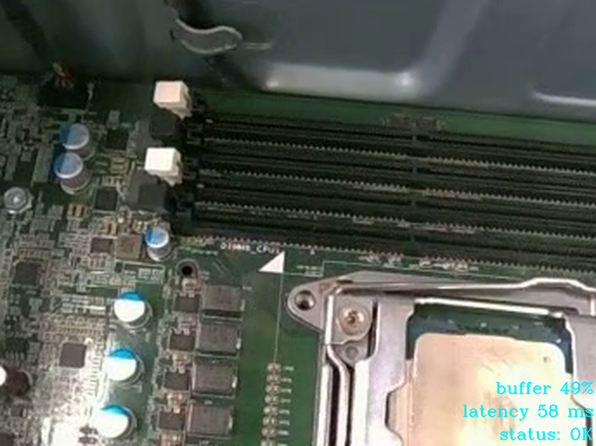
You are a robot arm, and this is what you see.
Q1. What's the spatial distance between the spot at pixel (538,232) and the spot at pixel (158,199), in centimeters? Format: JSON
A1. {"answer_cm": 10.4}

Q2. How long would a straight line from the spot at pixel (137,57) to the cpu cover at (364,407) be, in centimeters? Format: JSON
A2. {"answer_cm": 11.5}

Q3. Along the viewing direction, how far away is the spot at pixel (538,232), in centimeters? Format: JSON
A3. {"answer_cm": 19.4}

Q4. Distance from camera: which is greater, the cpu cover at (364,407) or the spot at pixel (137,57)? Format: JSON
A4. {"answer": "spot at pixel (137,57)"}

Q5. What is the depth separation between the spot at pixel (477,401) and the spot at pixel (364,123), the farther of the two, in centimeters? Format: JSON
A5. {"answer_cm": 3.2}

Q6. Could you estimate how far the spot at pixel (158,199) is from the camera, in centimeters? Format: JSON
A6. {"answer_cm": 16.9}

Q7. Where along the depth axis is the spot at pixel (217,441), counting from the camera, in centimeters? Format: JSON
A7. {"answer_cm": 16.7}

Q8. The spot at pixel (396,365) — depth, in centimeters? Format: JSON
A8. {"answer_cm": 17.1}

